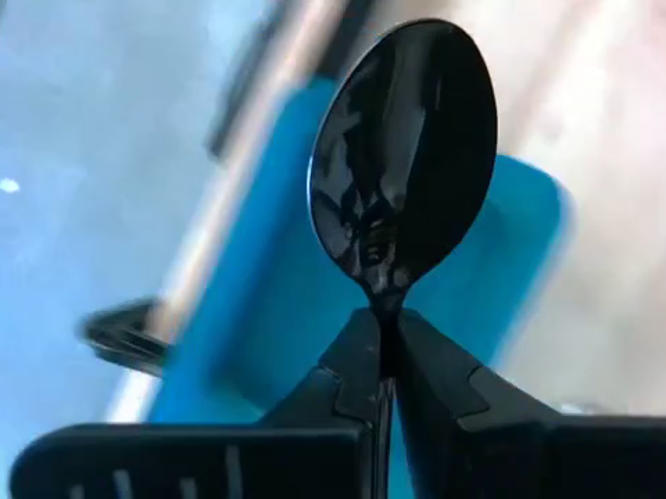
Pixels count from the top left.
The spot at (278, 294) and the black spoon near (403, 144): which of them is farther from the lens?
the spot at (278, 294)
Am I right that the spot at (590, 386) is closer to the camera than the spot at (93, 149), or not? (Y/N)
Y
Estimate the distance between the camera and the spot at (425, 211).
3.7 inches
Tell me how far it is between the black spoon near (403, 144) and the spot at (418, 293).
6.3 inches
